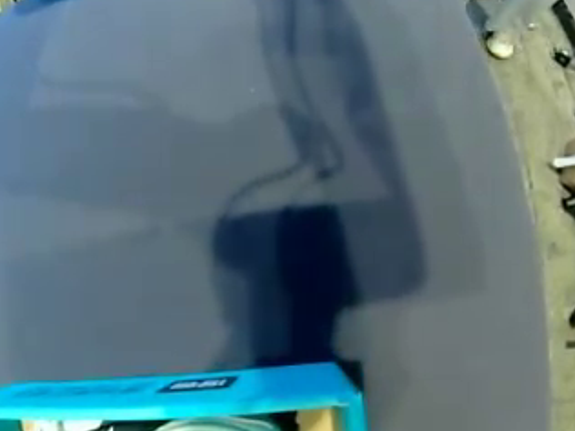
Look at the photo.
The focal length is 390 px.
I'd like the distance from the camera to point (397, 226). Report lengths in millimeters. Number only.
361
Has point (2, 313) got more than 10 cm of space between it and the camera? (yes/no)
Yes.
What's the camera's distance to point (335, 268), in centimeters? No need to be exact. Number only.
35
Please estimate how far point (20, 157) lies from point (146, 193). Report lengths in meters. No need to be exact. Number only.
0.20
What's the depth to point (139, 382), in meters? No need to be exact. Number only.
0.30
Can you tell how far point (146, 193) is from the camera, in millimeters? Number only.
378
